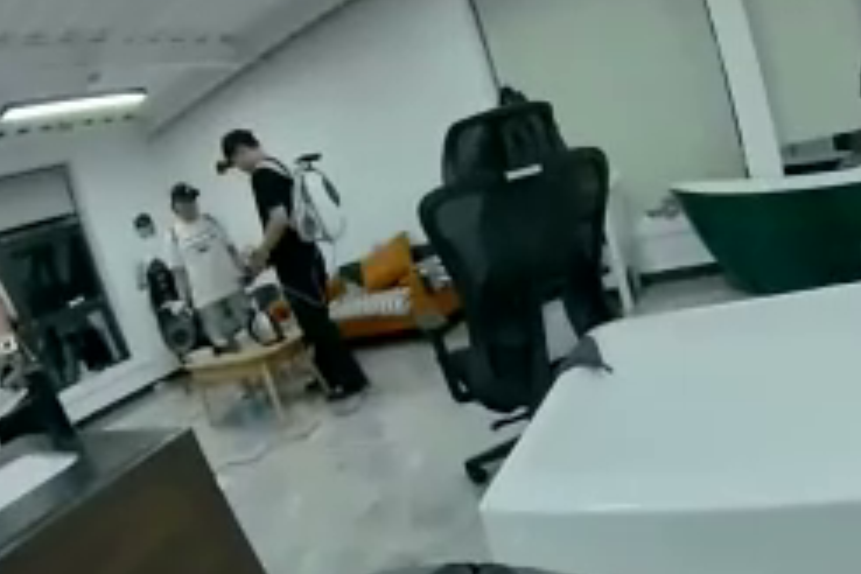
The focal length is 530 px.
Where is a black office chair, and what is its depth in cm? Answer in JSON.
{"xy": [516, 246], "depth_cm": 132.3}
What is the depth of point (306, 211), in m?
2.727
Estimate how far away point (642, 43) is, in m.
3.161
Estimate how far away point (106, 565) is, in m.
0.644
